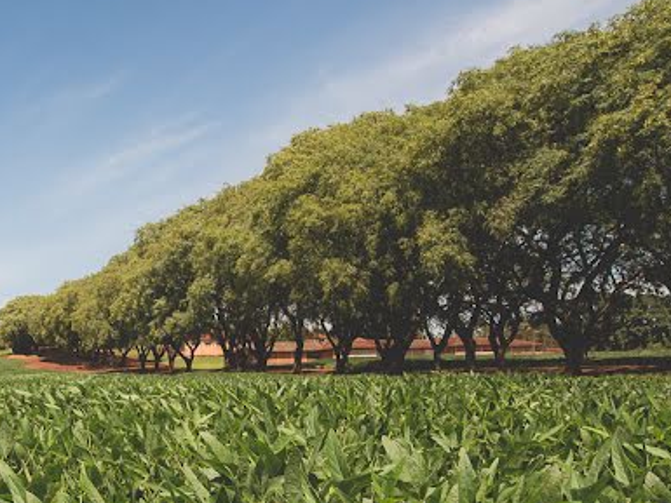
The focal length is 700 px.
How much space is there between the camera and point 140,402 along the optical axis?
6.21m

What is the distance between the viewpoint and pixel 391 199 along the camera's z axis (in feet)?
97.9

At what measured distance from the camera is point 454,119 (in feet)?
92.7

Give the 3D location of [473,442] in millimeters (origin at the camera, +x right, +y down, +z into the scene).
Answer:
(614, 912, 3419)

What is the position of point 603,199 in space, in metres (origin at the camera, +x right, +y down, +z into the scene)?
(8.38, -1.52, 25.74)

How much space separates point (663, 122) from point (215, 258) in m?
26.0

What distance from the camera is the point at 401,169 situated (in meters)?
30.0

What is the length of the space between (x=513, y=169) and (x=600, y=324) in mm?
13028

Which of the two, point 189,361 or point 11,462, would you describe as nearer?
point 11,462

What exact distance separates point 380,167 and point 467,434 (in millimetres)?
27953

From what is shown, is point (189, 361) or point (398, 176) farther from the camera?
point (189, 361)

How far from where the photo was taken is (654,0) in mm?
26141

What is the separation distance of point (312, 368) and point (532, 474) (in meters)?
52.3

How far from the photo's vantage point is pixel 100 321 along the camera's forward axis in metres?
59.2

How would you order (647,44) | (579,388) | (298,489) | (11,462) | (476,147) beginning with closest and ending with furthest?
1. (298,489)
2. (11,462)
3. (579,388)
4. (647,44)
5. (476,147)

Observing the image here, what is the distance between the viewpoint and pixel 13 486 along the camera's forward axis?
1.62 meters

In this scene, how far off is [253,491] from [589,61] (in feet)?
87.2

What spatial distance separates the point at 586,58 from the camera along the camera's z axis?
26.5 m

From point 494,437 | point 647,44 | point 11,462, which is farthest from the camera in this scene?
point 647,44

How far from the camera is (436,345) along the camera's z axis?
124ft

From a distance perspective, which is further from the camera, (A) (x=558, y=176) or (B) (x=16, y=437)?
(A) (x=558, y=176)

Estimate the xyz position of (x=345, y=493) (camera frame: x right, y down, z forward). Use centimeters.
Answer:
(2, 69, 197)

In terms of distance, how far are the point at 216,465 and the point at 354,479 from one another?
714mm
